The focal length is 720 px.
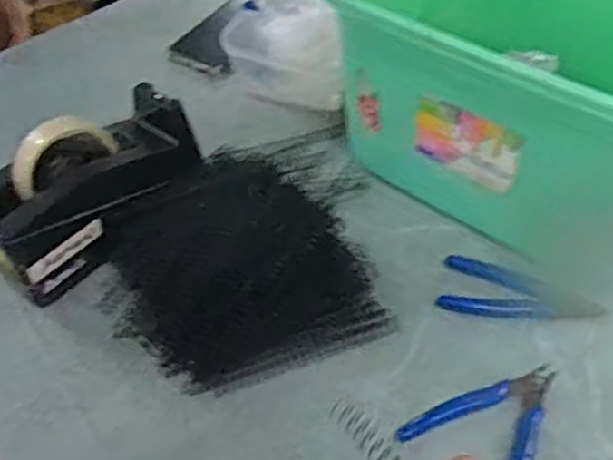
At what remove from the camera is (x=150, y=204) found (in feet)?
2.105

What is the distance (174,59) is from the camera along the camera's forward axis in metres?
0.876

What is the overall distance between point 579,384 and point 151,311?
1.065 feet

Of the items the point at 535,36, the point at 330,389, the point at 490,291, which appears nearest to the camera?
the point at 330,389

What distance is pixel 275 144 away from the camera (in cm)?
69.2

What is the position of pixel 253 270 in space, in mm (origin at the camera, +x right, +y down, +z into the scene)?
(-43, 33, 571)

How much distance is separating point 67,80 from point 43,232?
17.83 inches

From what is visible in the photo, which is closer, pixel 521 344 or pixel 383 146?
pixel 521 344

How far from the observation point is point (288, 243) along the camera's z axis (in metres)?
0.584

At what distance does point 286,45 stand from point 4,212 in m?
0.336

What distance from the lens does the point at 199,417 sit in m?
0.537

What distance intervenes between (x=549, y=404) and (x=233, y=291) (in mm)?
247

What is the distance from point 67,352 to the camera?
58.0 centimetres

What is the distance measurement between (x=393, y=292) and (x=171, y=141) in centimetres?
24.2

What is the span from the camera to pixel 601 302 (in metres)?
0.590

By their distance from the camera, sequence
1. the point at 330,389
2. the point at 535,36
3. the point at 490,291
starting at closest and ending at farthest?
the point at 330,389
the point at 490,291
the point at 535,36

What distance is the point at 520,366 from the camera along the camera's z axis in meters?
0.552

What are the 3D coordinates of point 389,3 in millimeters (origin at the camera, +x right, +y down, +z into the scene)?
(81, -221, 707)

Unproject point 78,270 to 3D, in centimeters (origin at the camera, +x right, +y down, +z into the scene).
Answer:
(-20.1, 3.6, 62.1)

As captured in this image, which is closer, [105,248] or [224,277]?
[224,277]

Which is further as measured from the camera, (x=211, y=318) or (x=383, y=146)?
(x=383, y=146)

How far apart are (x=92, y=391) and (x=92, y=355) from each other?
3.0cm

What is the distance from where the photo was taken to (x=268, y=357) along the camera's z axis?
0.556 meters
